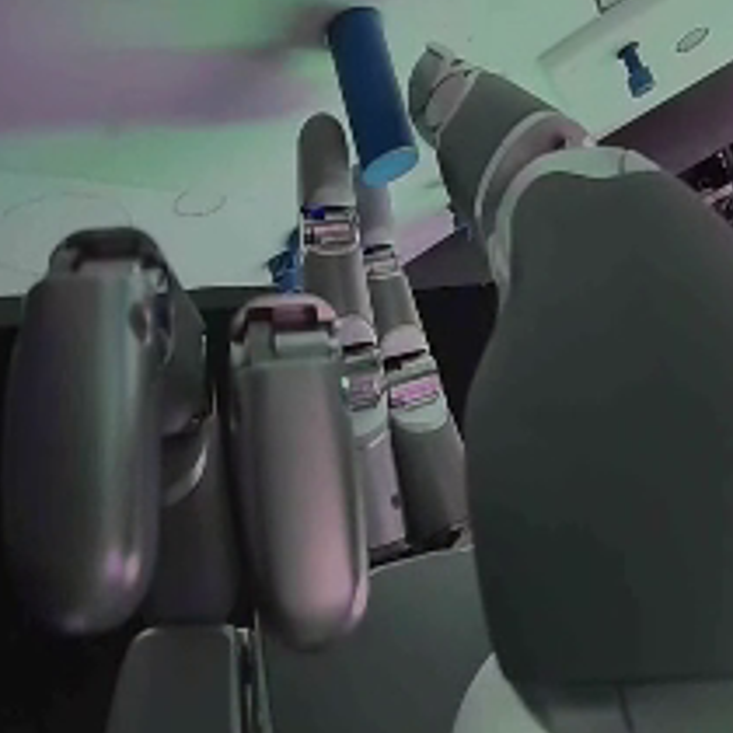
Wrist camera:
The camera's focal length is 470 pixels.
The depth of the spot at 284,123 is 175 mm.
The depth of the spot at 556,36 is 171 mm.
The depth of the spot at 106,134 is 143 mm.
